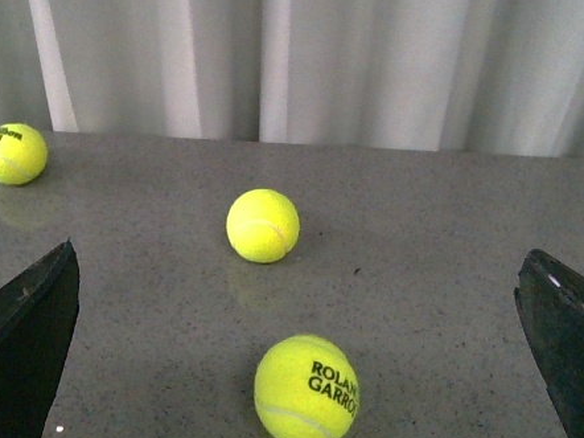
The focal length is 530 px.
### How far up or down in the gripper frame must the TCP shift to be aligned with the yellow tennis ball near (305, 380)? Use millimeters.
Roughly 215 mm down.

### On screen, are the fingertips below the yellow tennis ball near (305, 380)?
No.

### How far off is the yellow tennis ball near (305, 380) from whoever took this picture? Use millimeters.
It's roughly 318 mm from the lens.

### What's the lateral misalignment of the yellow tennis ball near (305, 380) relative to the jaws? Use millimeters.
Probably 28 mm right.

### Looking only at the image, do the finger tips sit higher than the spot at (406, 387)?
Yes.

